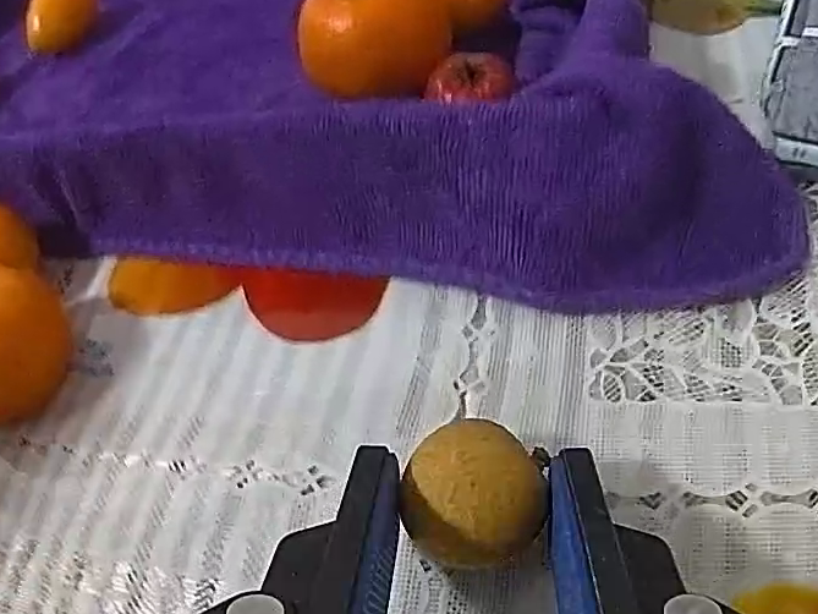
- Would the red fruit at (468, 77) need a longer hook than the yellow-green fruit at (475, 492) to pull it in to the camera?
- yes
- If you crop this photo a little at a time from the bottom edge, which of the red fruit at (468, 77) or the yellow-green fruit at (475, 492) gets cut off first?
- the yellow-green fruit
